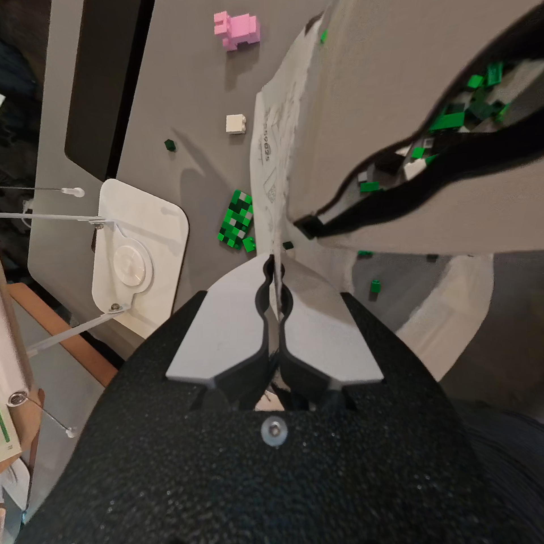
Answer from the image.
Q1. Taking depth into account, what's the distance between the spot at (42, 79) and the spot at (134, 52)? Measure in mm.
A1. It comes to 1765 mm.

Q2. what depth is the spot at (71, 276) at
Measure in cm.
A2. Maybe 41.9 cm.

